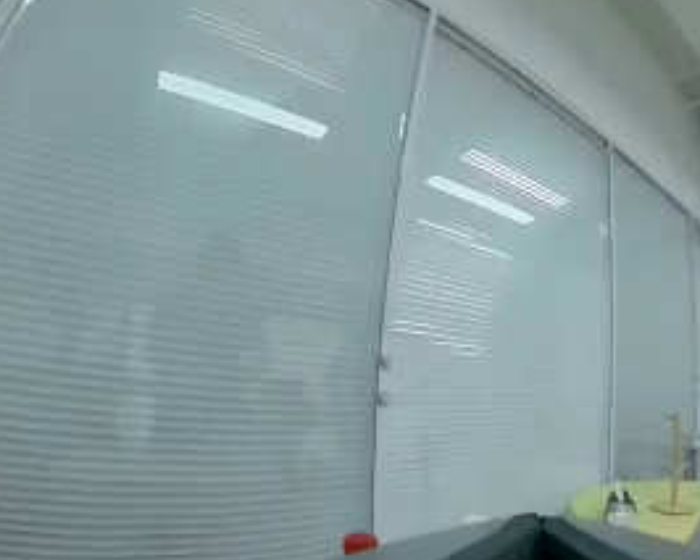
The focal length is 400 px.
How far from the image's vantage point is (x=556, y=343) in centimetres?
136.0

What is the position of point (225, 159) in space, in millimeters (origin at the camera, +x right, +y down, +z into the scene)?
(-315, -292, 1039)

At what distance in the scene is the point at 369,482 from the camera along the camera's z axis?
3.316 feet

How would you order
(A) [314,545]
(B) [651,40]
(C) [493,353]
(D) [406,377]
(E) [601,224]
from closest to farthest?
(A) [314,545]
(D) [406,377]
(C) [493,353]
(E) [601,224]
(B) [651,40]

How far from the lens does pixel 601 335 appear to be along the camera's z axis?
1.485m

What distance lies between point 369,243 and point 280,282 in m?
0.269

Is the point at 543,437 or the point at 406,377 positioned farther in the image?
the point at 543,437

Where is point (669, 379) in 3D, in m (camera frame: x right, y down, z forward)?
(1.763, 0.568, 1.692)

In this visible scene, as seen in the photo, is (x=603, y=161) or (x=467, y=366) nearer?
(x=467, y=366)

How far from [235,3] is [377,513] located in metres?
1.449

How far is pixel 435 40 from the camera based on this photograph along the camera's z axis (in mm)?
1379

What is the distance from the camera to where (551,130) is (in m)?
1.580

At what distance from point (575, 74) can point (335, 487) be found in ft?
7.020

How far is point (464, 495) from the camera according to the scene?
1088mm

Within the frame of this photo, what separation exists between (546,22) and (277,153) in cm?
161.7

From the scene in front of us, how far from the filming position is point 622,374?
1509 millimetres

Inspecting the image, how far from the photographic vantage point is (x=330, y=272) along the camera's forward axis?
108.8cm

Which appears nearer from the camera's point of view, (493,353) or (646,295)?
(493,353)

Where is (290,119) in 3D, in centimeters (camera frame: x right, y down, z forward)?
(-17.6, -42.7, 111.9)

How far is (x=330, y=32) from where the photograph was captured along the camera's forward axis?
1.211 m

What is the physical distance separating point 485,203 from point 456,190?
0.127 m

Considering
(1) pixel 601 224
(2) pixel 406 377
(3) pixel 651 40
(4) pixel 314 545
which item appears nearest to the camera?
(4) pixel 314 545

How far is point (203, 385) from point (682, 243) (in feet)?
9.078
